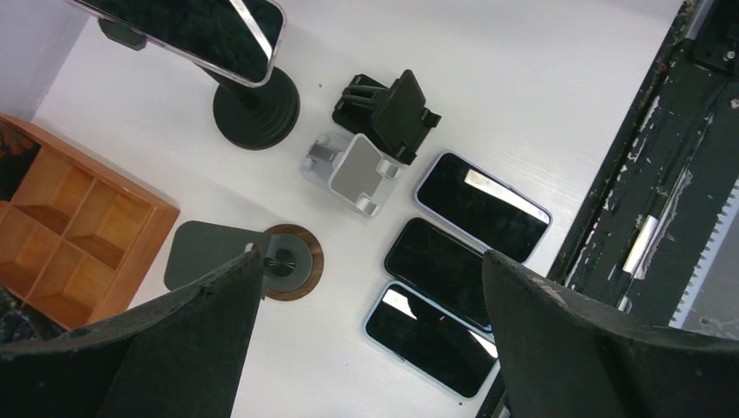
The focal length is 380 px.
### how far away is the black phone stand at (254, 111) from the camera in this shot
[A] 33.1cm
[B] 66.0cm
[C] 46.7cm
[C]

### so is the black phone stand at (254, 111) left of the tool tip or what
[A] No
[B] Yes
[B]

